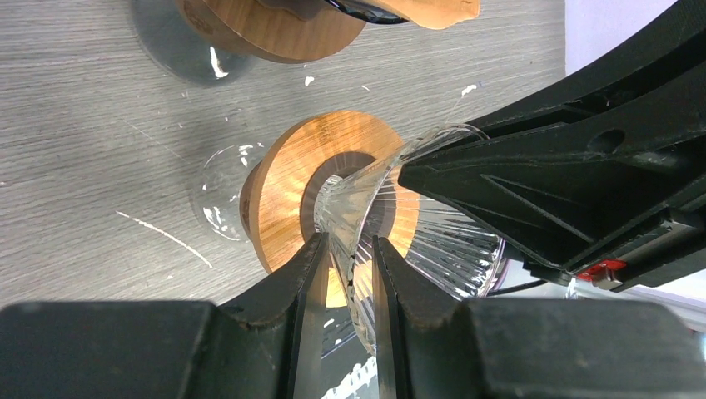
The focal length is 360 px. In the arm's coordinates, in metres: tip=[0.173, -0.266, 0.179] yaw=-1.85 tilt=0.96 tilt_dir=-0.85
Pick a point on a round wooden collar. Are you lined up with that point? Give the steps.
Round wooden collar: at (284, 187)
Going straight down, the gripper lands at: (346, 244)
Offset right in the picture ≈ -0.013 m
Offset up in the picture ≈ 0.022 m
Picture right, in the arm's axes = (cos(yaw), sin(yaw)) = (cos(-1.85), sin(-1.85)) = (-0.276, -0.961)
Picture up, in the arm's axes = (-sin(yaw), cos(yaw)) = (0.961, -0.276)
Move = offset right · picture right + offset up · picture up = -0.013 · (-0.276, -0.961) + 0.022 · (0.961, -0.276) = (0.025, 0.006) m
Goal = tip + move = (0.173, -0.266) + (0.025, 0.006) = (0.198, -0.260) m
Distance to move = √(0.025² + 0.006²) = 0.026 m
Lined up (within 0.02 m)? 0.026 ≥ 0.02, so no
